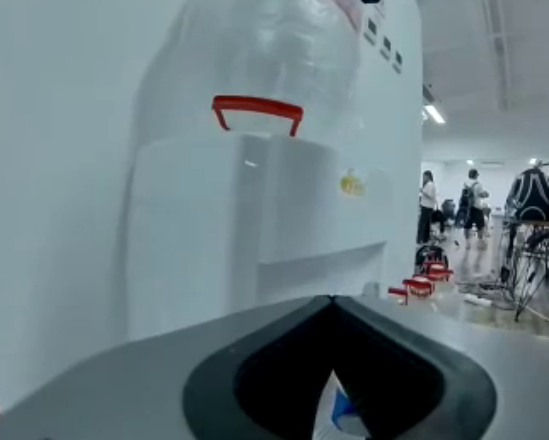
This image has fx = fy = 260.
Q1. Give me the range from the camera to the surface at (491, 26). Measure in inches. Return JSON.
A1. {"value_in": 82.4}

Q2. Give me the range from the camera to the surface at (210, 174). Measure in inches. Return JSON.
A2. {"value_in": 8.2}

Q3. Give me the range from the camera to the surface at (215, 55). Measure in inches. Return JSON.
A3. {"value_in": 12.0}

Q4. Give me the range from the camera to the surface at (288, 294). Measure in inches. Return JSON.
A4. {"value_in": 9.5}

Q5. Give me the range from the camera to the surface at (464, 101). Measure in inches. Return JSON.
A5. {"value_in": 165.4}

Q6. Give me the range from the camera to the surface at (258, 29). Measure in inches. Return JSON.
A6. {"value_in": 10.8}

